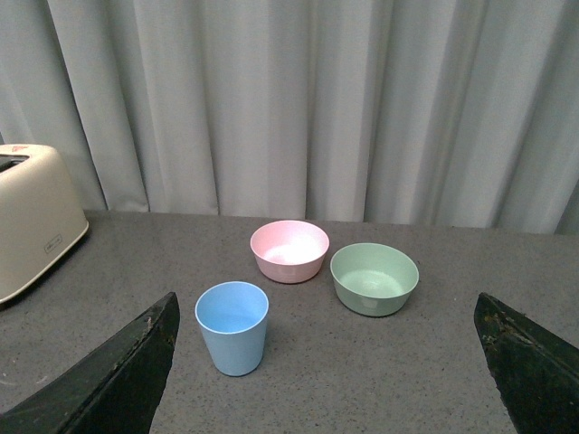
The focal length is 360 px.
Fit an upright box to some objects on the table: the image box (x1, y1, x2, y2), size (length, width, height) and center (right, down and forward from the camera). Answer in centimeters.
blue plastic cup: [195, 281, 269, 376]; [7.7, 7.4, 8.2]; [-6.1, 12.9, 39.9] cm

